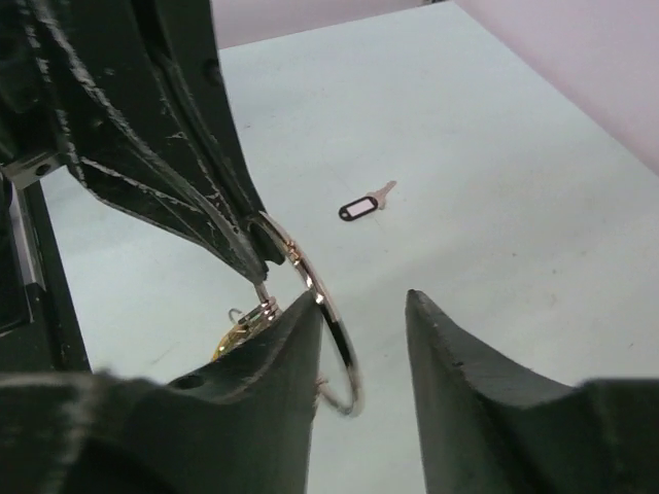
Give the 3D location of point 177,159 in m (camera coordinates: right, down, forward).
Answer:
(-0.049, -0.029, 0.148)

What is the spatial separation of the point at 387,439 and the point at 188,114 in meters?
0.319

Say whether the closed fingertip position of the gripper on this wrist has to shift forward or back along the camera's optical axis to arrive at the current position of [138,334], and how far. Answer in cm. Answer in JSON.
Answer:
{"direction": "forward", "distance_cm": 26.9}

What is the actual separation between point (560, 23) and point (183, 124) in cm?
68.3

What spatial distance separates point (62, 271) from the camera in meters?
0.454

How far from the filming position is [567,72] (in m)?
0.645

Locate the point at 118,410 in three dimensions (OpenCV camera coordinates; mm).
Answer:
(-16, 13, 36)

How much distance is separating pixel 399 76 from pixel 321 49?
5.02 inches

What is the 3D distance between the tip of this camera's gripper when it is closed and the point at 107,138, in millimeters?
107

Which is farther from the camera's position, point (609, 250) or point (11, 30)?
point (609, 250)

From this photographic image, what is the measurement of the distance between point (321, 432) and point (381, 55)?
0.557 m

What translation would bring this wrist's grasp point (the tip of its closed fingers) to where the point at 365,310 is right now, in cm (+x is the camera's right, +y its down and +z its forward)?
(2.4, 4.5, 29.0)

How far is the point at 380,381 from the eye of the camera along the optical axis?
0.400 meters

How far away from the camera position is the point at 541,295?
456mm

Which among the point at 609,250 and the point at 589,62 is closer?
the point at 609,250

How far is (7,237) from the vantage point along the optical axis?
1.493 ft

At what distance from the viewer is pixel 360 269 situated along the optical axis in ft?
1.528

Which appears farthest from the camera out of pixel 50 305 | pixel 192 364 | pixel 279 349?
pixel 50 305

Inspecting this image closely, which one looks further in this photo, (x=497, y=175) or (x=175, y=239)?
(x=497, y=175)

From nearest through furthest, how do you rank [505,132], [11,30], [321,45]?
[11,30] < [505,132] < [321,45]

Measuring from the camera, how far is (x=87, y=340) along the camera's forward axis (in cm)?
41.3

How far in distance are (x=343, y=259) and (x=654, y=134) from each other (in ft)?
1.517

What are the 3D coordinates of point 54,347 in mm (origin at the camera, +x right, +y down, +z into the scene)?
(-242, 89, 408)

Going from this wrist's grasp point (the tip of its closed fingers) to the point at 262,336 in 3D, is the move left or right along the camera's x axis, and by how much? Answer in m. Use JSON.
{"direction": "left", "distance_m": 0.027}

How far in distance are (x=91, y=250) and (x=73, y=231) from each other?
0.034 m

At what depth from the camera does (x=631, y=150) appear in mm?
592

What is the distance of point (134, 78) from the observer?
131 millimetres
